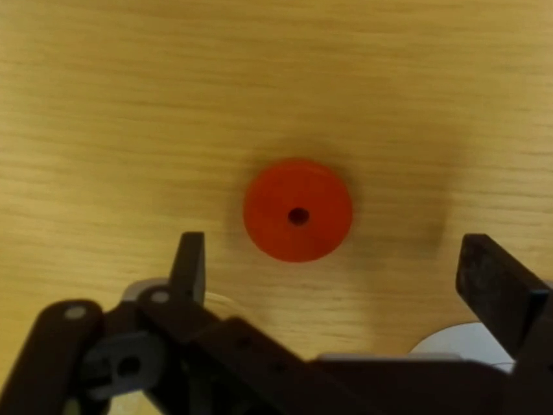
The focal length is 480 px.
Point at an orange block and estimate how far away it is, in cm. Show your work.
Position in the image: (297, 194)
Edge pixels: (243, 210), (352, 210)
Size in pixels = 352 − 243 = 109 px
Actual size ≈ 3.7 cm
Distance from the camera = focal length × actual size ÷ size in pixels = 480 × 3.7 ÷ 109 = 16.3 cm
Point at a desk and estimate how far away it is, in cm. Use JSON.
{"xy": [54, 78], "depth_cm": 15.7}
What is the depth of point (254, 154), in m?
0.16
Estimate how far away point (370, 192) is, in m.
0.17
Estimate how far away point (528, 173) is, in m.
0.16
